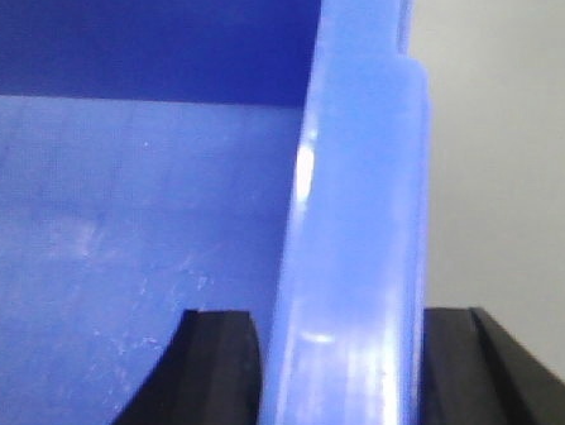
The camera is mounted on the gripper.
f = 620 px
camera depth of the point at <39, 189>: 31.3 cm
less depth (the point at <1, 117> vs the point at <527, 356>): the point at <527, 356>
the point at <39, 189> distance from the point at <527, 356>: 26.9 cm
